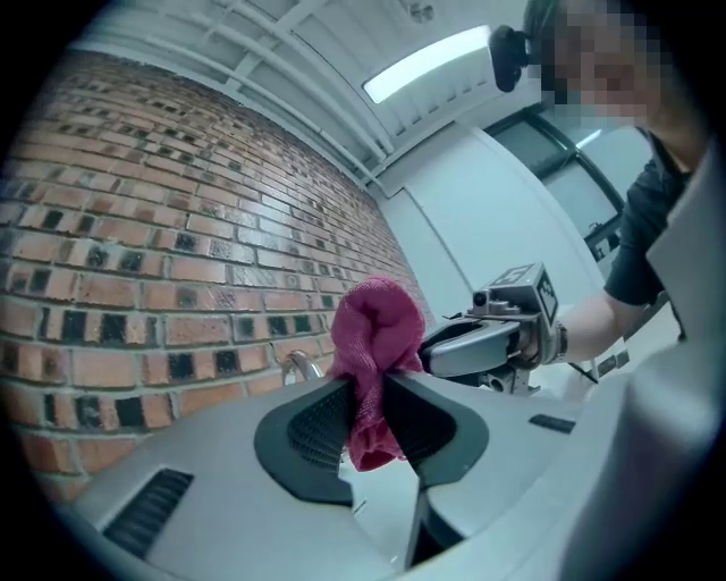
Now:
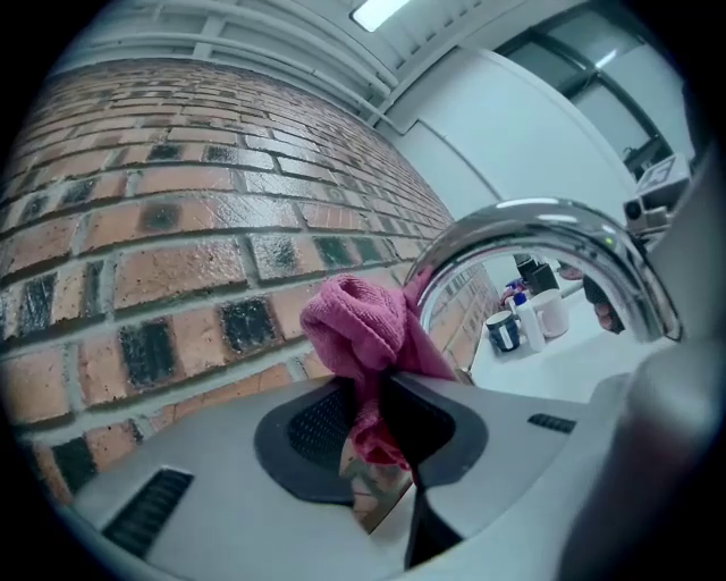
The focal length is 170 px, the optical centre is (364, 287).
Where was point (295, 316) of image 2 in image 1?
[248, 361]
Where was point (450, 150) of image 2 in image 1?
[425, 220]
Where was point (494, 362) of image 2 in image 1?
hidden
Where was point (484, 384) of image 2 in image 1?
hidden
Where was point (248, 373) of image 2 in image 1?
[222, 383]
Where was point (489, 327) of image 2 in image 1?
hidden
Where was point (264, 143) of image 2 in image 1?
[251, 236]
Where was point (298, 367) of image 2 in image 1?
[244, 385]
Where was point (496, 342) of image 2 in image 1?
hidden
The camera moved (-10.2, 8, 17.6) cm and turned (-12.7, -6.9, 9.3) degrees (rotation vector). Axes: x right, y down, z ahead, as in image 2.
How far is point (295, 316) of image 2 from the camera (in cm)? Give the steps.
Same point in image 1: (248, 361)
Lens distortion: too large to triangulate
Depth by eye ≈ 14.9 cm
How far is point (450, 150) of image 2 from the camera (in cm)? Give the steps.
Same point in image 1: (425, 220)
Lens distortion: too large to triangulate
Depth by eye ≈ 111.4 cm
